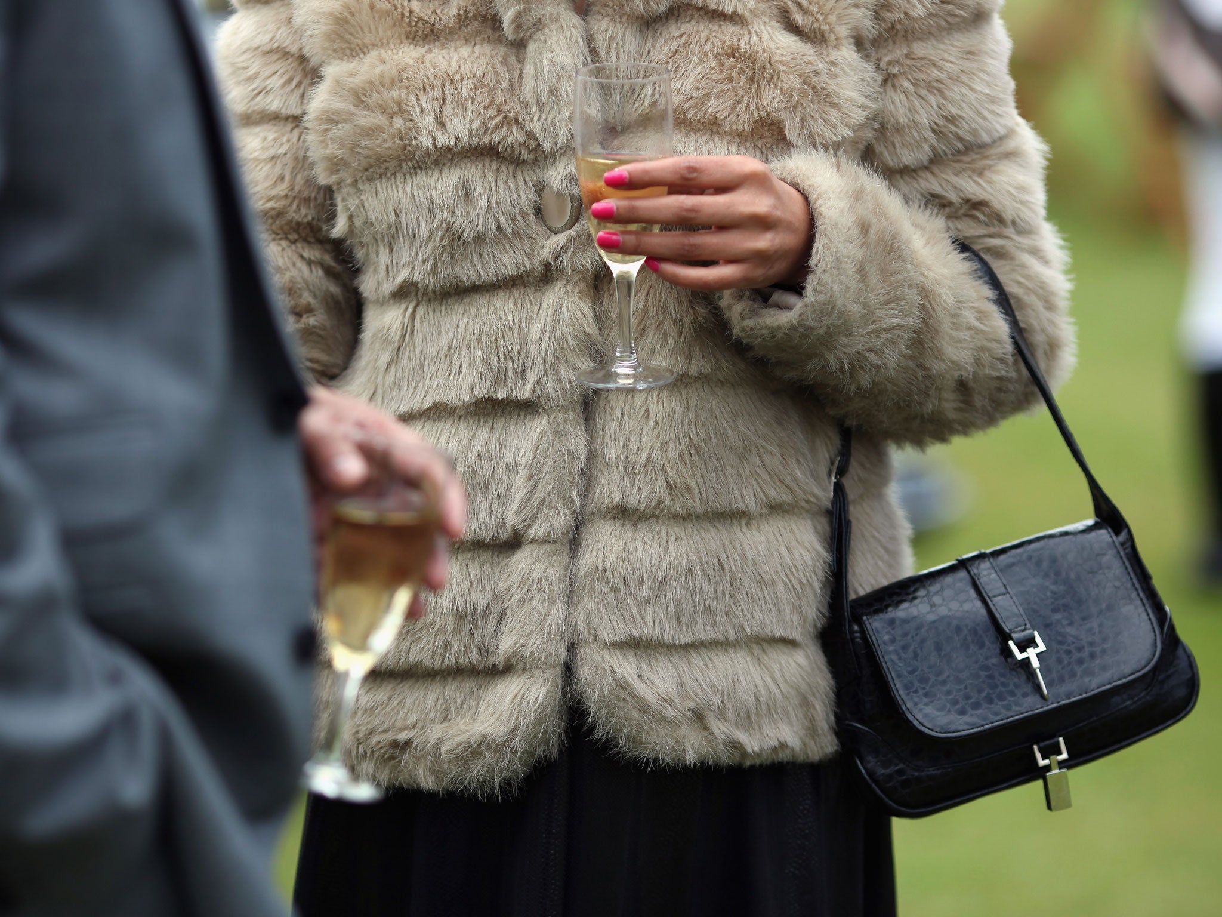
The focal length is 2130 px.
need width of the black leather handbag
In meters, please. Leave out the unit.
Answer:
0.24
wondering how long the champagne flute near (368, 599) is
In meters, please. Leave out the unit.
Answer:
0.18
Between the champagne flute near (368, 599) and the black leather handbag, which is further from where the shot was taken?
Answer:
black leather handbag
